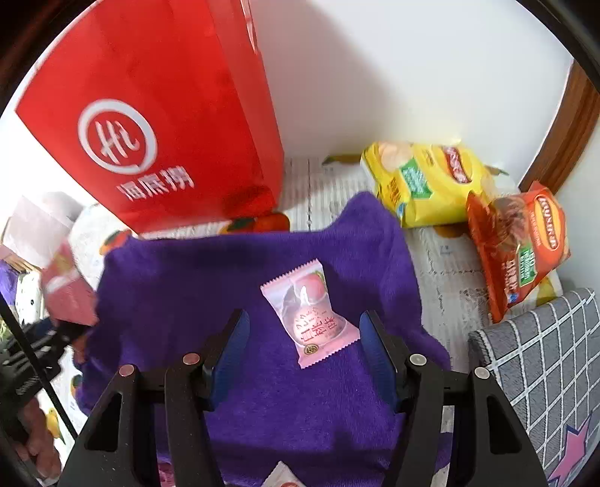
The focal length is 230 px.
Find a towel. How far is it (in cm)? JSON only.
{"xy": [180, 285], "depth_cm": 21.6}
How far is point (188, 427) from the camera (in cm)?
4.1
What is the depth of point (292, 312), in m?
0.181
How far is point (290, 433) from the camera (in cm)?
14.3
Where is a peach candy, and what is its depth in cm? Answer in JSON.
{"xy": [313, 318], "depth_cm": 17.4}
